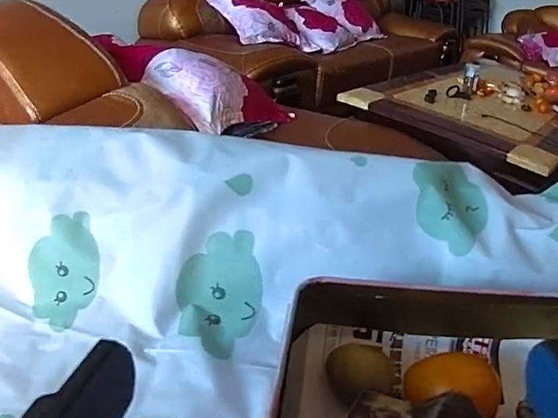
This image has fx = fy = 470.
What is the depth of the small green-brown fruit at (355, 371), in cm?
21.0
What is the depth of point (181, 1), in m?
2.24
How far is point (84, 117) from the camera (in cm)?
92.4
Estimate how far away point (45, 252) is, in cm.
22.8
